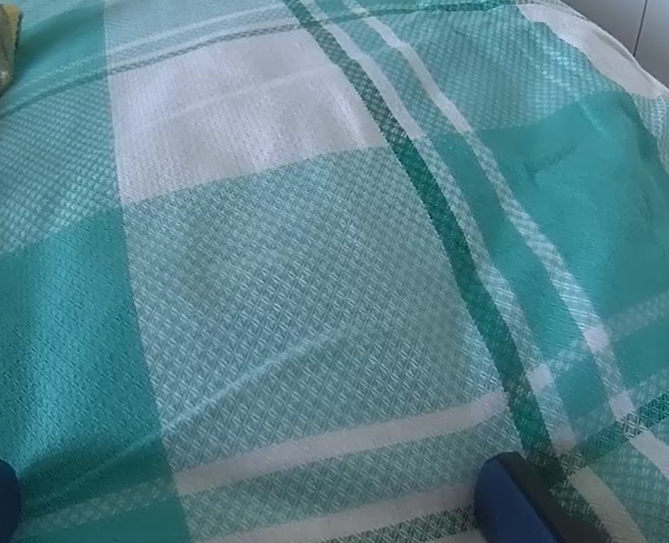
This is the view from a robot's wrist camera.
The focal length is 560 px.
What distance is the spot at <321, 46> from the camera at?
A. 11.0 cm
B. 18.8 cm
B
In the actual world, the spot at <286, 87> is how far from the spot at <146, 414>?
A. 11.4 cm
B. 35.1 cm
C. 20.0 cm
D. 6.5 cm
A
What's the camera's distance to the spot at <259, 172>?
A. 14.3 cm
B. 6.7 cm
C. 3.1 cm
A
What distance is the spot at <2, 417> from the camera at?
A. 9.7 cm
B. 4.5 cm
A
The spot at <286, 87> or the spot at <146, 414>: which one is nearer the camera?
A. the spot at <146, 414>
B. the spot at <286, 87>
A
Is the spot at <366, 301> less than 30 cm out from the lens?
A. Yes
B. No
A
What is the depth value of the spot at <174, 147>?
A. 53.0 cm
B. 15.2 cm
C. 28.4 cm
B
